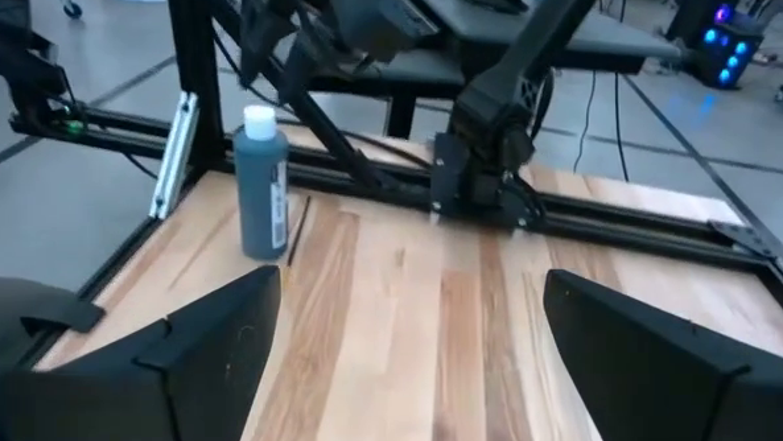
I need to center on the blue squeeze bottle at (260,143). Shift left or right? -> left
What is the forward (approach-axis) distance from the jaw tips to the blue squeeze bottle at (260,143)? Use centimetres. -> 28.6
